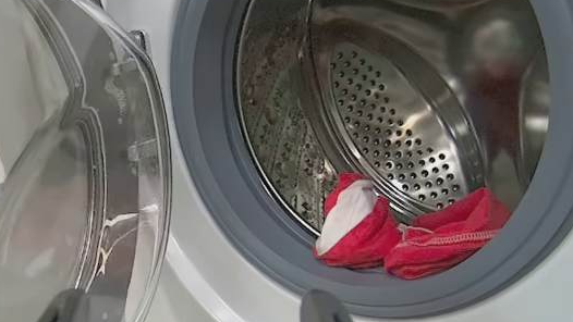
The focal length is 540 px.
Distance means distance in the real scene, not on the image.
(1) Pixel column 388, row 137 to pixel column 281, row 207, how far?
Solution: 287 millimetres
(2) Identify the one closer to the camera: pixel column 366, row 54 or pixel column 275, row 199.
Solution: pixel column 275, row 199
(3) How far does the camera sit from pixel column 431, row 1?
Solution: 732 millimetres
(4) How far away does pixel column 250, row 3 sit from the point where this was shot?
Solution: 528 millimetres
(5) Who's farther from the camera here, pixel column 388, row 137 or pixel column 281, row 207?
Solution: pixel column 388, row 137
(6) What's the range from the camera to pixel column 218, row 137?
Solution: 535 millimetres
(7) In three-dimensional space, how far apart are pixel column 366, row 54 and pixel column 250, row 3?
Solution: 309 millimetres
